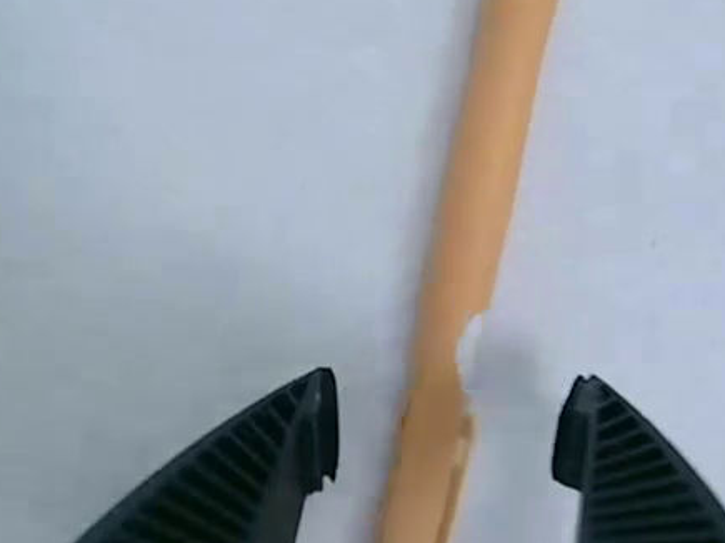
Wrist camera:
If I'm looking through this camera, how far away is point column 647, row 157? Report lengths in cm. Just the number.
15.6

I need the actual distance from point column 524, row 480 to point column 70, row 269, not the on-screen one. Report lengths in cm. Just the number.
10.8

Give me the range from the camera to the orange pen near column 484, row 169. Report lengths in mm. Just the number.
150

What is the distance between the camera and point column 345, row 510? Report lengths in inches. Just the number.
6.7

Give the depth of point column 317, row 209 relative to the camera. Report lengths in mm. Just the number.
154

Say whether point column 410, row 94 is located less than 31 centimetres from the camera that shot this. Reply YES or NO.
YES

